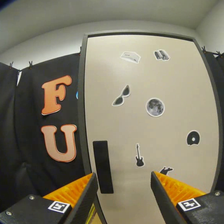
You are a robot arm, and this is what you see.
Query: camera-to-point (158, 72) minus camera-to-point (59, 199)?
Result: 18.2 cm
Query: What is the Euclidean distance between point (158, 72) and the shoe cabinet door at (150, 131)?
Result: 15.0 cm
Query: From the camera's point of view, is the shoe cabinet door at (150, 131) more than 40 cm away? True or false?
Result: False
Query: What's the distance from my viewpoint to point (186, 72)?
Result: 25.2 cm
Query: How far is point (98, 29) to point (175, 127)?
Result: 138.3 cm
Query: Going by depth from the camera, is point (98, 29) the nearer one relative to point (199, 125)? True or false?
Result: False
